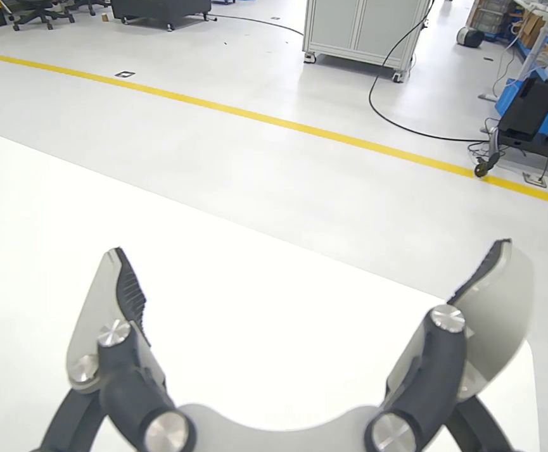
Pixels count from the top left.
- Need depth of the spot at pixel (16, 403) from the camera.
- Approx. 0.26 m
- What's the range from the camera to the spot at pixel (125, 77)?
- Approx. 2.26 m
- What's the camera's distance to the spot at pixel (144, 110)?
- Approx. 1.91 m
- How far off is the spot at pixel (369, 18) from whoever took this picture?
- Approx. 2.30 m
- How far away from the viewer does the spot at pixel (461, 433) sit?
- Approx. 0.08 m
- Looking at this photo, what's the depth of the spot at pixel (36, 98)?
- Approx. 1.98 m
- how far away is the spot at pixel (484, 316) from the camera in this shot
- Approx. 0.07 m
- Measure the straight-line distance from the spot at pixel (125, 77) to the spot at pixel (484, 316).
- Approx. 2.72 m
